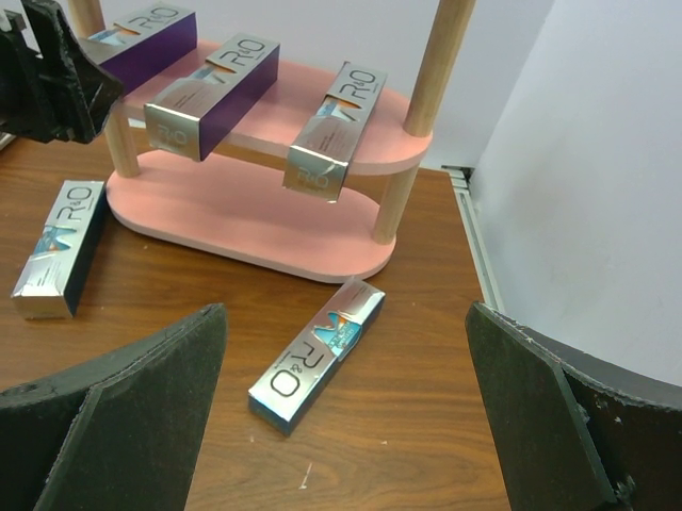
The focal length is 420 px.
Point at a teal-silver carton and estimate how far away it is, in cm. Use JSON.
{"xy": [317, 353], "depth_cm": 42.3}
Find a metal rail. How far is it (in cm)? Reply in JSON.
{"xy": [474, 245], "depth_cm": 65.9}
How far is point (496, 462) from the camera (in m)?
0.420
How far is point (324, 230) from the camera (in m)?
0.561
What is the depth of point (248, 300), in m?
0.500
